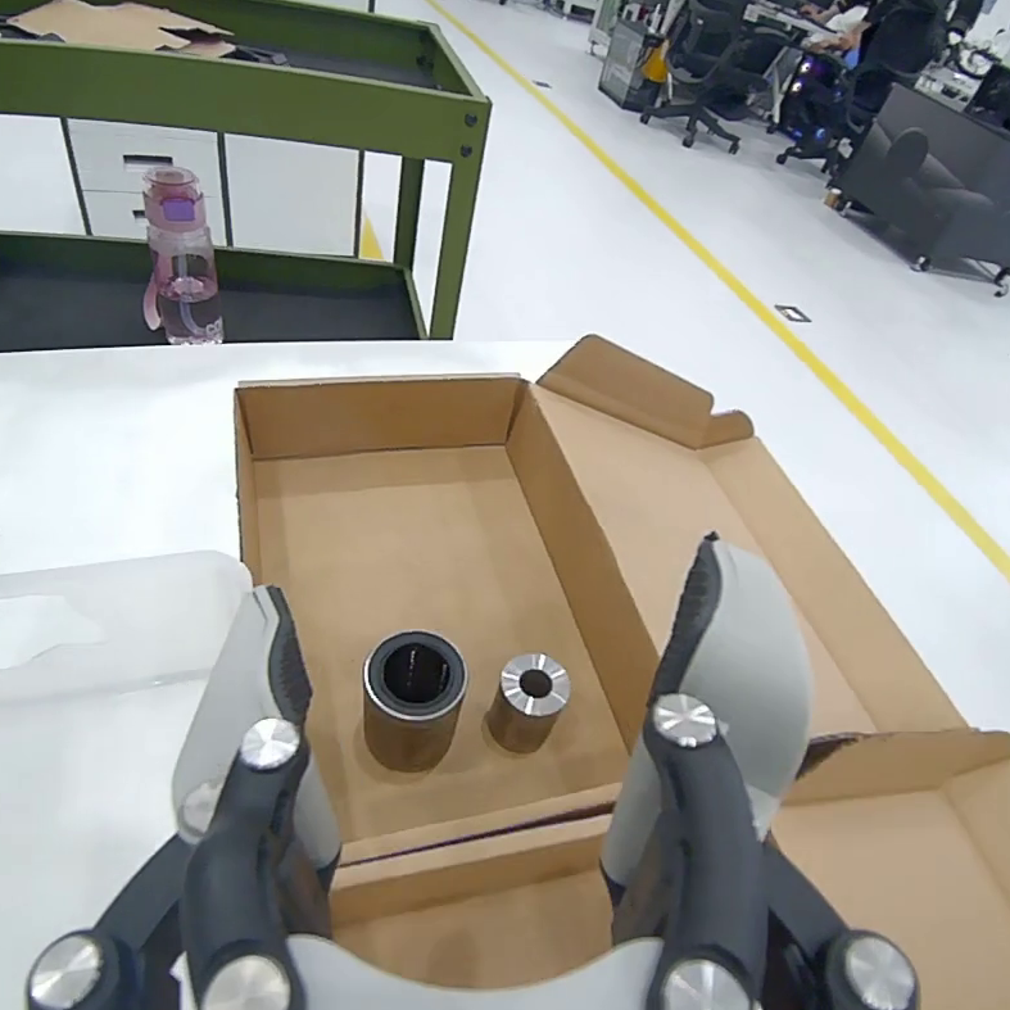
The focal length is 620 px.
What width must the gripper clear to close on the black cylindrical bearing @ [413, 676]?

~0.046 meters.

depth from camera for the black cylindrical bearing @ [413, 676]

~0.326 meters.

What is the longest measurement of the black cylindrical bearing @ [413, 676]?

~0.078 meters.

